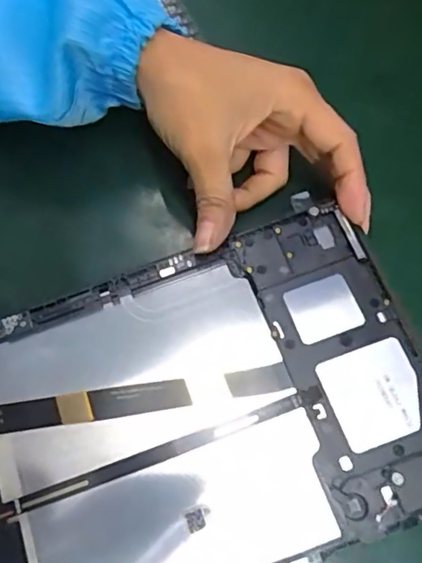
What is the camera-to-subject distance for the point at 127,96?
11.40 inches

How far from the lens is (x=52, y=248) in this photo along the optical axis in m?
0.32

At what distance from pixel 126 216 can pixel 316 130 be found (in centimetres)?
12.0

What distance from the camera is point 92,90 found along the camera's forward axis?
0.29 metres

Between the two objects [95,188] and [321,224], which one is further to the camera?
[95,188]

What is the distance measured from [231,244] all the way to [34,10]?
6.17 inches

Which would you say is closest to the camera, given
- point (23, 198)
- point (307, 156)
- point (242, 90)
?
point (242, 90)

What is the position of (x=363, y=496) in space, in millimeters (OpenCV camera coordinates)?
(65, 91, 243)

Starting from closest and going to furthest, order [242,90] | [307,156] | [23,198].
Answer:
[242,90] < [307,156] < [23,198]

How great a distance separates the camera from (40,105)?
27.7 centimetres

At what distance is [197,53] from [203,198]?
0.07 m

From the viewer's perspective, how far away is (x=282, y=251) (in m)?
0.28

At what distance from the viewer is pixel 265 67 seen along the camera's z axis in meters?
0.27

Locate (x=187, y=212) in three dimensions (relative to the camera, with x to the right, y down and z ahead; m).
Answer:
(-0.014, -0.040, 0.315)

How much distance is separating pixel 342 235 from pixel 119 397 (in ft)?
0.45

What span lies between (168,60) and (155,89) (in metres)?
0.01

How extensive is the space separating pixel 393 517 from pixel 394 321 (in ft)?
0.28

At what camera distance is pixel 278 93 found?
26.4 cm

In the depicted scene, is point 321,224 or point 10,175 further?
point 10,175

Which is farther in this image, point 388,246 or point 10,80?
point 388,246

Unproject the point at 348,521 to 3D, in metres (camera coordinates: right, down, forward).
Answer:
(0.058, 0.102, 0.242)

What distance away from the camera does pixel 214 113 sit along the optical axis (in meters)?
0.27

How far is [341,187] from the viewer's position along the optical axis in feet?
0.92
